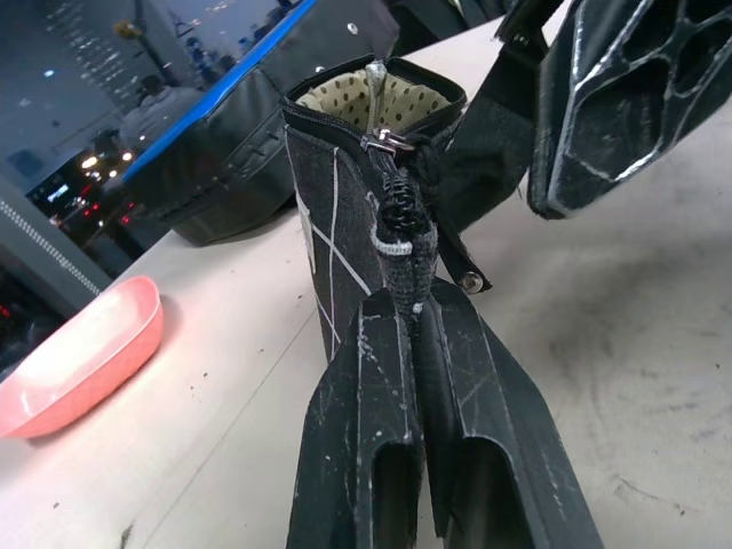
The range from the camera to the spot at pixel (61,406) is 31 cm.
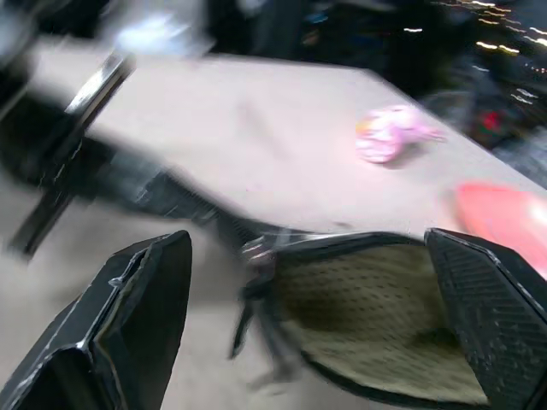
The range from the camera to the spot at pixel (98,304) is 6 cm.
